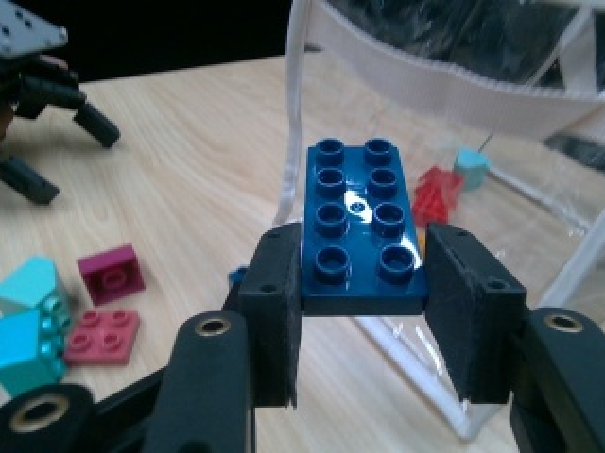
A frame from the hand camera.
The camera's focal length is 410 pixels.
Query: What's the z-distance of the dark blue studded brick at (x=358, y=221) from the camera? A rough figure will do.
Result: 123 mm
Query: distance camera the point at (x=233, y=336)
A rough figure will do.
Result: 66 mm
Query: Is the point at (x=554, y=293) out past 330 mm from the camera?
Result: No
Query: what's the gap in depth from the point at (x=562, y=97) to the point at (x=530, y=253)
A rough figure will do.
Result: 169 mm
